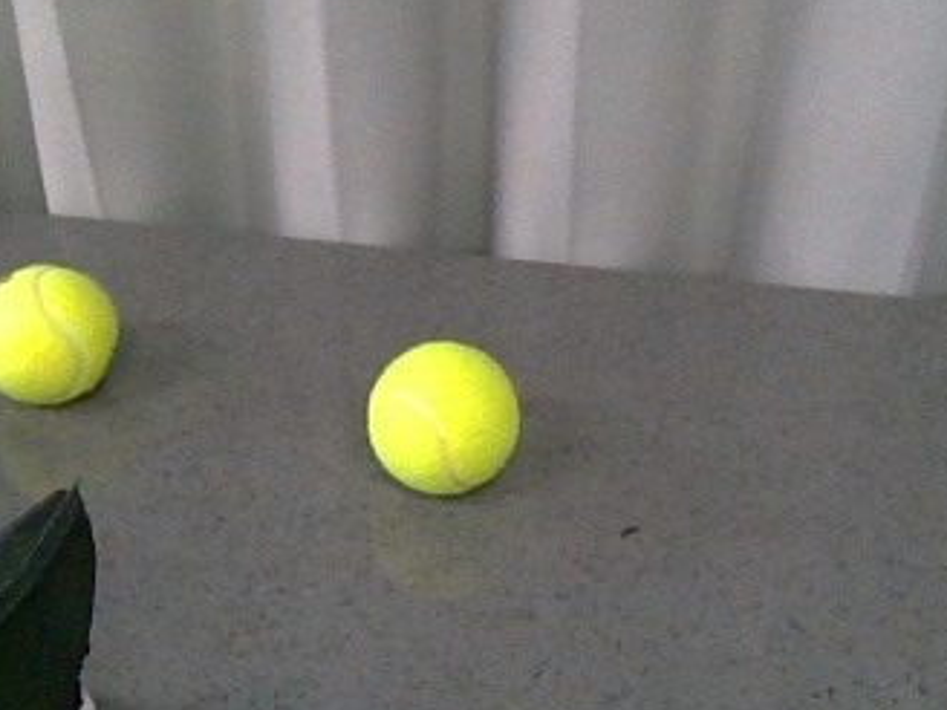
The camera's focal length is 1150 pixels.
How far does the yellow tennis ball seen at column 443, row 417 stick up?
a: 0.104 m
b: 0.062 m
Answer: b
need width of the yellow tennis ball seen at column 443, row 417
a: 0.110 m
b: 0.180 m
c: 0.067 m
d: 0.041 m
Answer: c
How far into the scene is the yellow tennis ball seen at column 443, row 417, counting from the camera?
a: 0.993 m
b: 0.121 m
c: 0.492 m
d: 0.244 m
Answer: c
